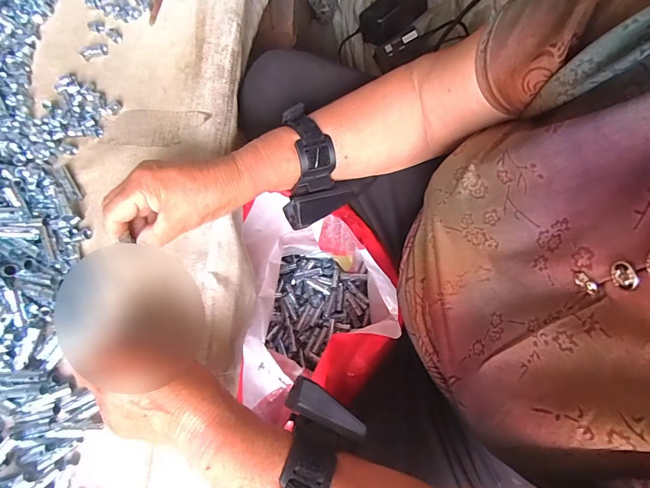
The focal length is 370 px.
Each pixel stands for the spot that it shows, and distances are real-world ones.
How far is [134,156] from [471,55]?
0.330 meters

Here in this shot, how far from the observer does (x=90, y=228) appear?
0.375m

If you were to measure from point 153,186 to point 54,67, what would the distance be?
0.248m

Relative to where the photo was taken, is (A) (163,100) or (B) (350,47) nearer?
(A) (163,100)

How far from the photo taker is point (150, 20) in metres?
0.420

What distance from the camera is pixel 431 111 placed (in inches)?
13.64

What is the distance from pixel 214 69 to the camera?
1.301ft

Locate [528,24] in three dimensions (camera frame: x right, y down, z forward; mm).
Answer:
(132, -143, 242)

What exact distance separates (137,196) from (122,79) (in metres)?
0.196

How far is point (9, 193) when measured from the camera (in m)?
0.357

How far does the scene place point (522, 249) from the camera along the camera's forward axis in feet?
0.827

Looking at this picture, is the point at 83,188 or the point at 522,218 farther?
the point at 83,188

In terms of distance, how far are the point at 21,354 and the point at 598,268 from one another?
1.489ft

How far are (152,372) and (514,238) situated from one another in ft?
0.919

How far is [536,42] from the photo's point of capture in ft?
0.784

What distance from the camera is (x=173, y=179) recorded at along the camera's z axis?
29.7 centimetres

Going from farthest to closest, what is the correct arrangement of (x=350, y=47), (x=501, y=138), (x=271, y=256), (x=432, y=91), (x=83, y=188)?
(x=350, y=47) → (x=271, y=256) → (x=83, y=188) → (x=432, y=91) → (x=501, y=138)

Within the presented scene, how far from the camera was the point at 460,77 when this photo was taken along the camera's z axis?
11.80 inches

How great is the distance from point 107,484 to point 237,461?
156 mm

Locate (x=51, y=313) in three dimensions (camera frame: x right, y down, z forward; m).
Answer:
(-0.257, 0.066, 0.350)

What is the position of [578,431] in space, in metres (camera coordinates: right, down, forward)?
(0.133, 0.098, 0.194)

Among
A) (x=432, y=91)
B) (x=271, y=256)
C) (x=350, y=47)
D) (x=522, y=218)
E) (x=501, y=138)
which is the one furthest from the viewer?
(x=350, y=47)

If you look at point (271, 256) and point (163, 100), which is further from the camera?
point (271, 256)
